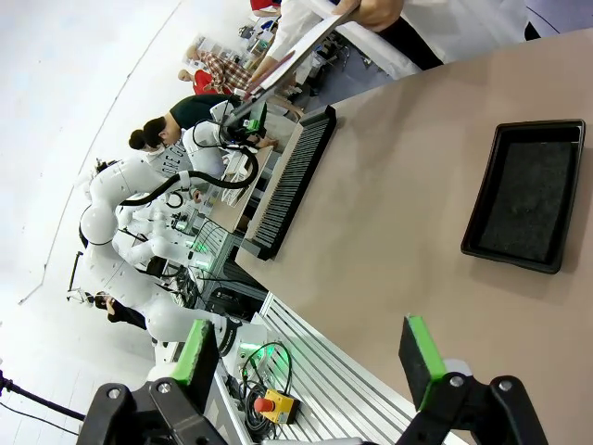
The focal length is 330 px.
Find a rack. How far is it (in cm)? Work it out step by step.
Location: (292, 181)
Edges: (256, 256), (327, 106)
Apparent span = √((327 − 256)² + (256 − 106)²) = 166 px
Real span ≈ 47.3 cm
Depth = focal length × real span / apparent span = 330 × 47.3 / 166 = 94.0 cm
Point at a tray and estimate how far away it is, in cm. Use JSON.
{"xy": [482, 223], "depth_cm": 37.8}
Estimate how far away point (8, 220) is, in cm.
385.0
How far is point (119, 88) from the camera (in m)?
4.334
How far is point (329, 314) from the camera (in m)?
0.607
